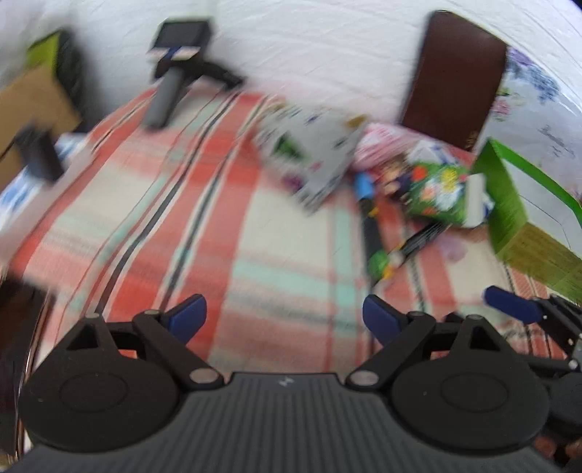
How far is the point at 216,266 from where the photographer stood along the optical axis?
0.201 m

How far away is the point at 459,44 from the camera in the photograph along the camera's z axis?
0.959ft

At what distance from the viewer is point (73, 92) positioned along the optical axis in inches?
14.94

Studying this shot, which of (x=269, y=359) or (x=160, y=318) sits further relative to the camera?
(x=269, y=359)

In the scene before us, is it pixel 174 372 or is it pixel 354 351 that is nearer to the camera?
pixel 174 372

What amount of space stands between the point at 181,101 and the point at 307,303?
37.9cm

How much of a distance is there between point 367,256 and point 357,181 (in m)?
0.097

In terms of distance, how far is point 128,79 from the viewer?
44.3 centimetres

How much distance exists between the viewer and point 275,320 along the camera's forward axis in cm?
18.0

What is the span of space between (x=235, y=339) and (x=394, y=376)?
124 mm

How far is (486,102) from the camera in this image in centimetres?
34.1

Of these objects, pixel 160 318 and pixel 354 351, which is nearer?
pixel 160 318

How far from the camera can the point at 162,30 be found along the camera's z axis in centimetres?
28.3

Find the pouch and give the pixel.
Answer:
[309, 153]

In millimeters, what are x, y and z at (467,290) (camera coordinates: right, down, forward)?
(174, 53, 211)

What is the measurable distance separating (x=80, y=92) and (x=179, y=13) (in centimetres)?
26.9

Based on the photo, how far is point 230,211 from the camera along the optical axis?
23.9 centimetres

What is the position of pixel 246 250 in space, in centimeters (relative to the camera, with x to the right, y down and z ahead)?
(-2.9, 1.2, 21.4)
